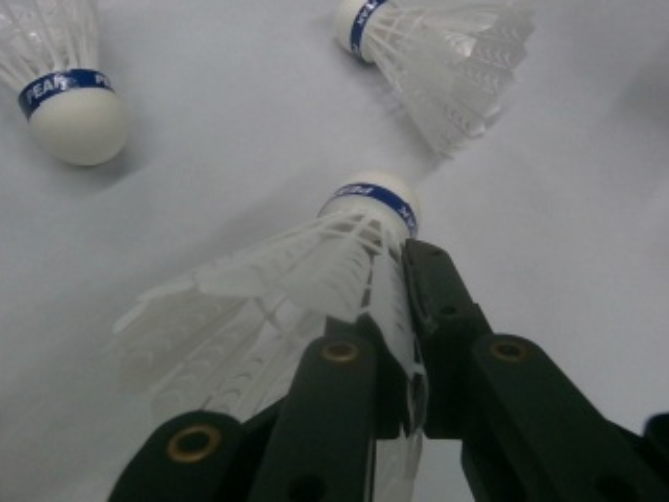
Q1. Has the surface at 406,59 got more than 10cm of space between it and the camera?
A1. yes

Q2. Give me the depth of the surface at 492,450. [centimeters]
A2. 6.5cm

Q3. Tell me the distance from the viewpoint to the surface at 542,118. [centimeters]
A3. 22.8cm

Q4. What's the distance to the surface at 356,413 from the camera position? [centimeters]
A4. 5.9cm

